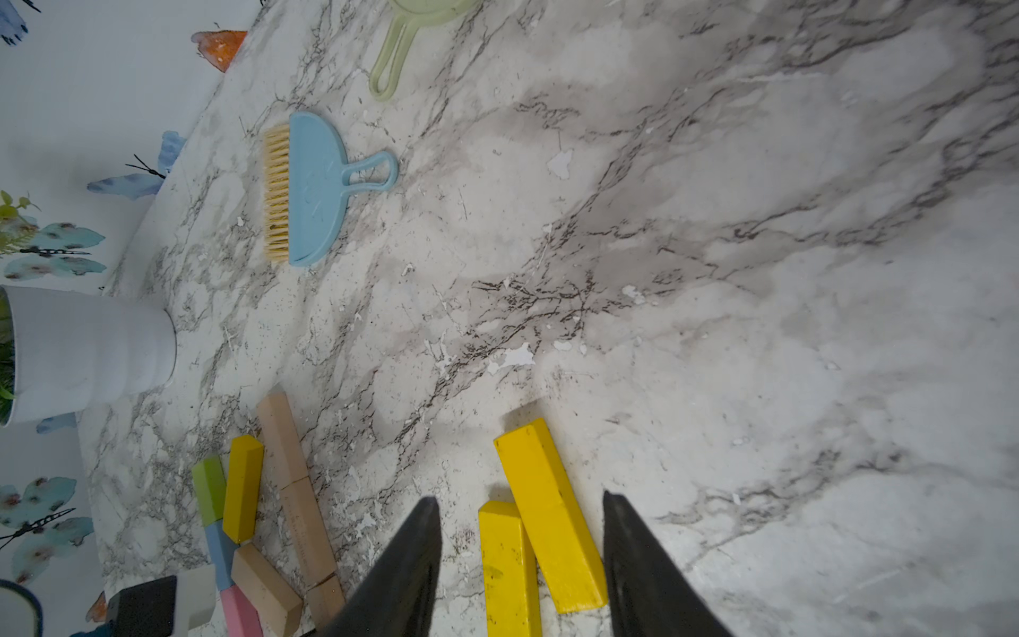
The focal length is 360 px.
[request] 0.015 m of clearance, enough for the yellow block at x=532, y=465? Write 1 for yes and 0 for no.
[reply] 0
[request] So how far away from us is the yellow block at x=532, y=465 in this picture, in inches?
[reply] Roughly 7.8 in.
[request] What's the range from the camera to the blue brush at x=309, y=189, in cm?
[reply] Roughly 30.0 cm.
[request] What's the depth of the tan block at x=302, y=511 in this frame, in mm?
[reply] Roughly 297 mm.
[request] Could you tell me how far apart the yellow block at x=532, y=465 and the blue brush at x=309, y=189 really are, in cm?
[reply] Roughly 27.4 cm.
